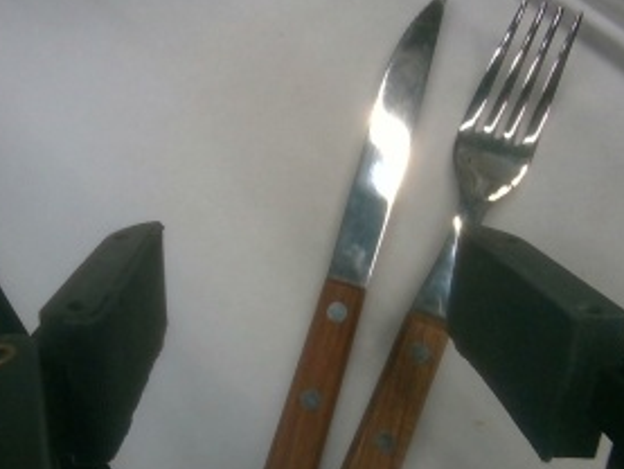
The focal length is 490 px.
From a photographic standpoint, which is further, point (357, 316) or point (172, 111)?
point (172, 111)

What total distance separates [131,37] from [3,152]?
7.0cm

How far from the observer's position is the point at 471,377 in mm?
155

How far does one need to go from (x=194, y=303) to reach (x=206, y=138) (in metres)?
0.061

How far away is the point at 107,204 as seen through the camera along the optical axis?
0.581 feet

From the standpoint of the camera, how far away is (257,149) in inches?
6.93

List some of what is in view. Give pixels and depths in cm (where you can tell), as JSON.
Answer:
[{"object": "fork", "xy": [449, 246]}, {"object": "knife", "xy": [354, 255], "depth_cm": 16.1}, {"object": "white worktop", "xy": [127, 98], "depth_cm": 18.6}]

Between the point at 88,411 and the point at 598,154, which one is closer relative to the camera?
the point at 88,411

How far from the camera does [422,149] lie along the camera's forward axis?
0.170 m

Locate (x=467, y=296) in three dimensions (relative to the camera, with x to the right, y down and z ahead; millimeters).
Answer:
(30, 12, 99)

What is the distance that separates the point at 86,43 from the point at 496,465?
0.694 feet

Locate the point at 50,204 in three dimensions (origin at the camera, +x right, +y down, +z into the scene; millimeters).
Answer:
(-101, -12, 179)

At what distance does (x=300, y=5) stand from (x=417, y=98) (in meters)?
0.059

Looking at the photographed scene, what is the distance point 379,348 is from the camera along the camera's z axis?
6.24 inches

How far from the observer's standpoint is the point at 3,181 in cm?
18.3

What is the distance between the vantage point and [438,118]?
0.172 m

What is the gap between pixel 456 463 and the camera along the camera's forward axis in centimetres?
15.1
